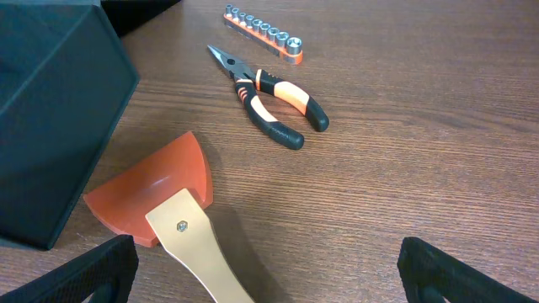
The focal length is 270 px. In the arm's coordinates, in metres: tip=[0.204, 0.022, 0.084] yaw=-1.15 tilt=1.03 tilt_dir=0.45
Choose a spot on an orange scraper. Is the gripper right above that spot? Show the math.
Orange scraper: at (148, 204)
Going straight down, the gripper lands at: (273, 289)
Gap right in the image ≈ -0.091 m
Gap up in the image ≈ 0.055 m
Image right, in the arm's axes = (cos(yaw), sin(yaw)) = (cos(-1.15), sin(-1.15)) = (0.408, -0.913)
Image up, in the arm's axes = (-sin(yaw), cos(yaw)) = (0.913, 0.408)
Move = gap right · image right + gap up · image up = -0.091 · (0.408, -0.913) + 0.055 · (0.913, 0.408) = (0.013, 0.106) m
Goal = tip + move = (0.204, 0.022) + (0.013, 0.106) = (0.217, 0.128) m
Distance to move = √(0.013² + 0.106²) = 0.107 m
Lined up (within 0.02 m)? 0.107 ≥ 0.02, so no
